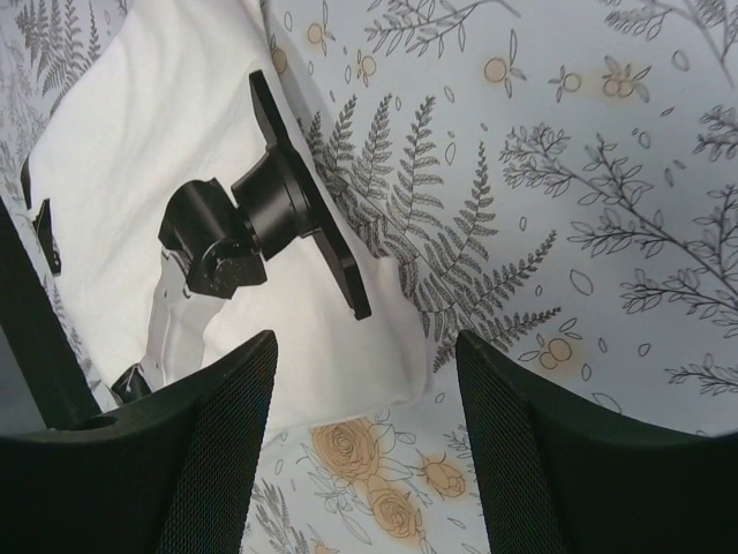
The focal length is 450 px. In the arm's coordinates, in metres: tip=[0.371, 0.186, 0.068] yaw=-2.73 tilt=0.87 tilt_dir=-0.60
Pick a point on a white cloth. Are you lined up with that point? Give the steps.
White cloth: pixel (157, 118)
Spot straight below the gripper: (435, 308)
Offset right in the image: about -0.147 m
Offset up in the image: about 0.089 m
Image right, in the arm's axes = (cos(yaw), sin(yaw)) = (cos(-2.73), sin(-2.73)) = (-0.916, -0.400)
Image up, in the arm's axes = (-sin(yaw), cos(yaw)) = (0.400, -0.916)
Move = offset right * image right + offset up * image up = -0.147 * (-0.916, -0.400) + 0.089 * (0.400, -0.916) = (0.170, -0.023) m
Target = tip + move = (0.371, 0.186) + (0.170, -0.023) = (0.541, 0.163) m
Distance to move = sqrt(0.170^2 + (-0.023)^2) = 0.172 m
Lined up (within 0.02 m)? 0.172 >= 0.02, so no
